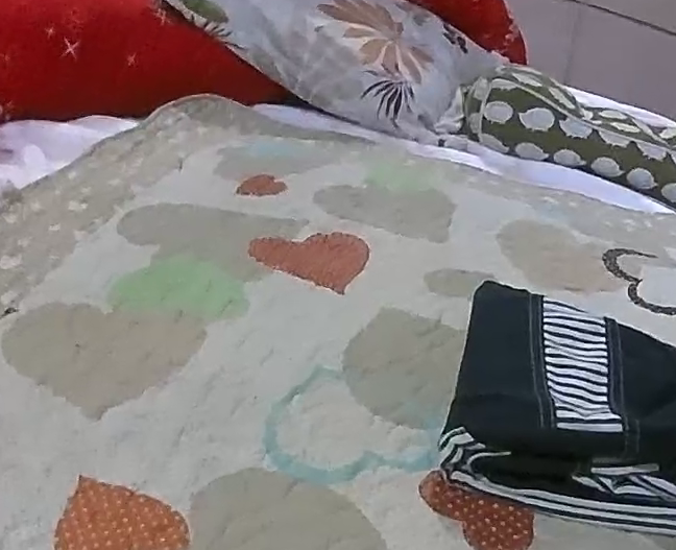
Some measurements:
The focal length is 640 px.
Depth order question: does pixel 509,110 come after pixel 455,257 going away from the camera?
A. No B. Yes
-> B
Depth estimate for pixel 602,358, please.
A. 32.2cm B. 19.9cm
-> A
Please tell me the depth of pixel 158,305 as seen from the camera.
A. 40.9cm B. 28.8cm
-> A
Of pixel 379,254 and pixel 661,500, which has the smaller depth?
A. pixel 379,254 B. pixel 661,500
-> B
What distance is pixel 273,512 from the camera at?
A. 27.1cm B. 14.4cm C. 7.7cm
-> A
